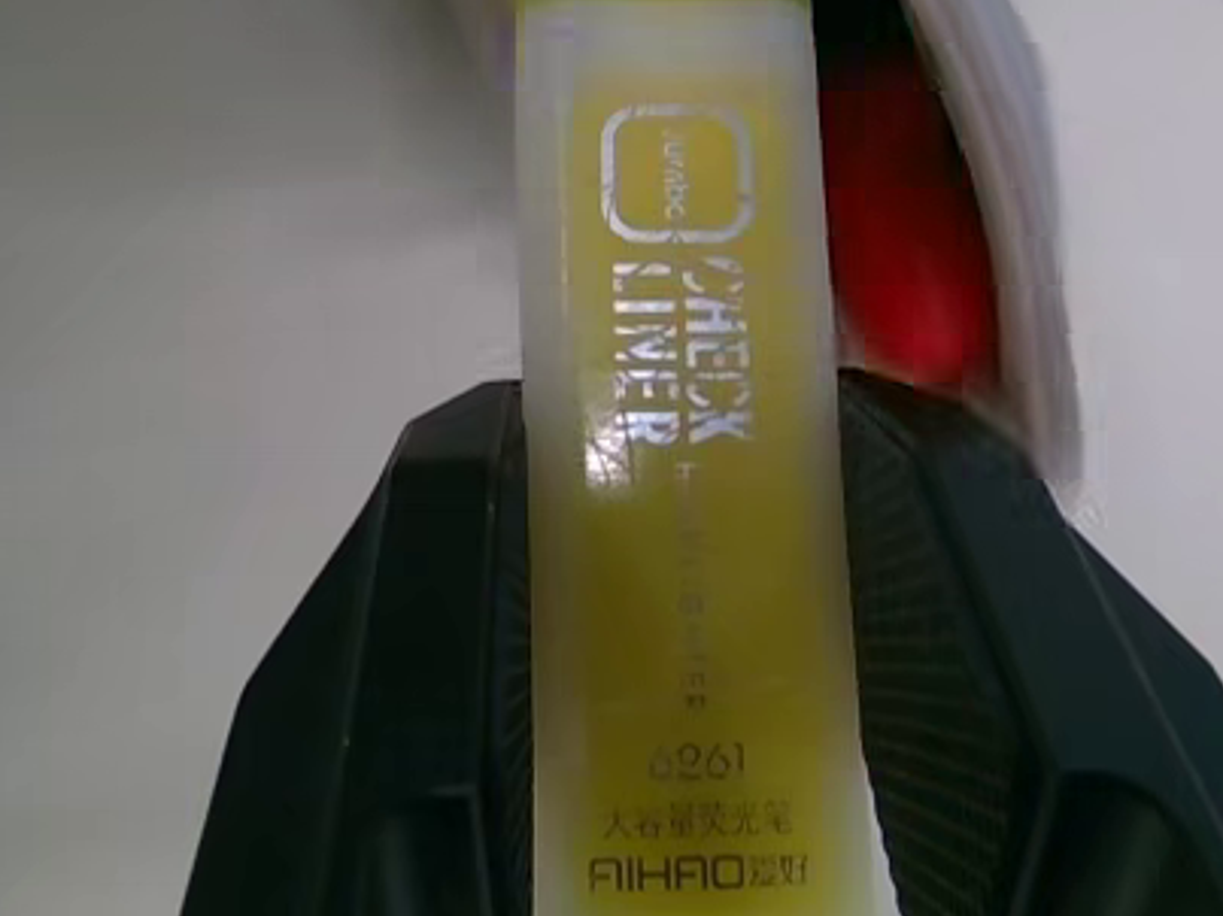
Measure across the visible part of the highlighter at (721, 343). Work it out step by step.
Actual size ~ 2.3 cm
Opposite edges: (525, 349), (834, 341)
Size in pixels = sqrt((834 - 525)**2 + (349 - 341)**2) = 309 px
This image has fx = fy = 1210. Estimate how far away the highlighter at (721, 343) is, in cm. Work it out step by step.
Distance from the camera = focal length * actual size / size in pixels = 1210 * 2.3 / 309 = 9.0 cm
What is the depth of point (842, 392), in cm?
9.0
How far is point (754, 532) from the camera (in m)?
0.087
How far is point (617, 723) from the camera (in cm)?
8.5
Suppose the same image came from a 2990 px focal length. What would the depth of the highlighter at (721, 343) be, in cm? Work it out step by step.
Distance from the camera = focal length * actual size / size in pixels = 2990 * 2.3 / 309 = 22.3 cm
